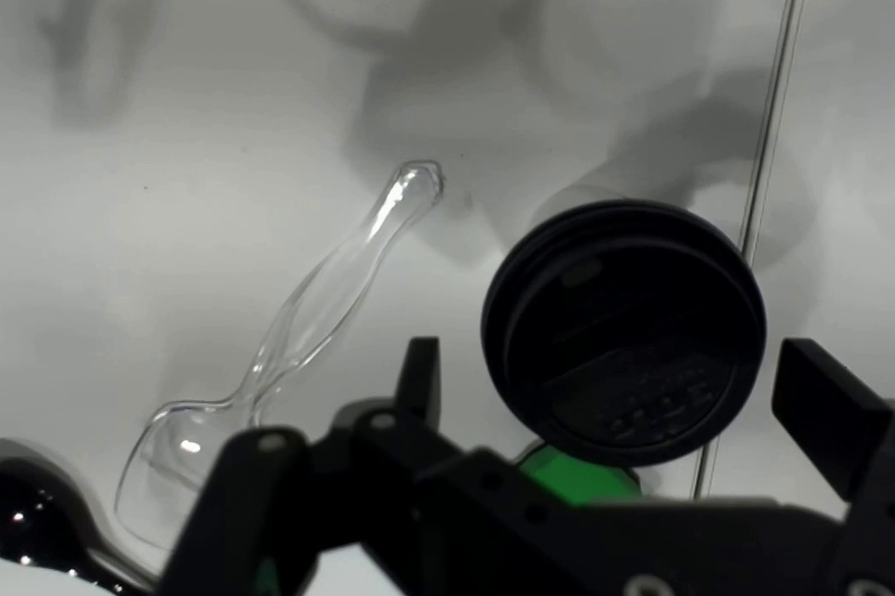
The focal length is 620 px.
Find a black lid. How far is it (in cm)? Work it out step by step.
Pixel: (624, 332)
Edge pixels: (481, 333), (766, 333)
Apparent size = 766 − 481 = 285 px
True size ≈ 7.4 cm
Depth = focal length × true size / apparent size = 620 × 7.4 / 285 = 16.1 cm
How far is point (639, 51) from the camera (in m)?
0.24
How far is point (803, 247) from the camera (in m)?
0.27
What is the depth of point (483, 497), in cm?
8.8
